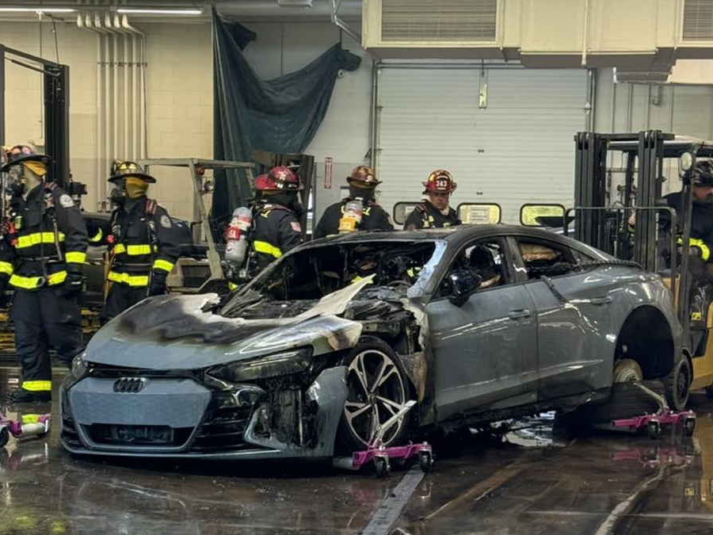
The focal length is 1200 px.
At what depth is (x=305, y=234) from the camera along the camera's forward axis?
1054 centimetres

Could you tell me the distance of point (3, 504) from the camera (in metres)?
6.11

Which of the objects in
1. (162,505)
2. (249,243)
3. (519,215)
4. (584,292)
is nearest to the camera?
(162,505)

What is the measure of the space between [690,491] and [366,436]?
182cm

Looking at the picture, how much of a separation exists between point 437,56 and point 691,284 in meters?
4.13

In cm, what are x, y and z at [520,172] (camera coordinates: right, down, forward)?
(272, -157, 1990)

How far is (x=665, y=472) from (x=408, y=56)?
669 cm

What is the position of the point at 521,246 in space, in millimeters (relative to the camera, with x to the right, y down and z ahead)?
(1106, -138, 8054)

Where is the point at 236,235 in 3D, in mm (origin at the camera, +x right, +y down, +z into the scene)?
(-1019, -269, 10118)

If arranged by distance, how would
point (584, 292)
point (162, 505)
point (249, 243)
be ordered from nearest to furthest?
point (162, 505) → point (584, 292) → point (249, 243)

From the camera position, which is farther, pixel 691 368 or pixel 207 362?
pixel 691 368

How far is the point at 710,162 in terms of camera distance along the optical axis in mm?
10575

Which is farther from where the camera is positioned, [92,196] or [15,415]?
[92,196]

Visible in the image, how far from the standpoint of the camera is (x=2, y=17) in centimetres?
1978

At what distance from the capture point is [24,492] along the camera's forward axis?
20.9 feet

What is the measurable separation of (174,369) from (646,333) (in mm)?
3941

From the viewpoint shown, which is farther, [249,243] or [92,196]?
[92,196]

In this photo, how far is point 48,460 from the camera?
7.23 m

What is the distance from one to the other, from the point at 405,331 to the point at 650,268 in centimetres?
385

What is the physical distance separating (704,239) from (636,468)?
135 inches

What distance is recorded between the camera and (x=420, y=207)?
11170mm

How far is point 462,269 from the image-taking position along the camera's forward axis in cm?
755

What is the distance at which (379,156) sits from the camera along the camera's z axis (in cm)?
2007
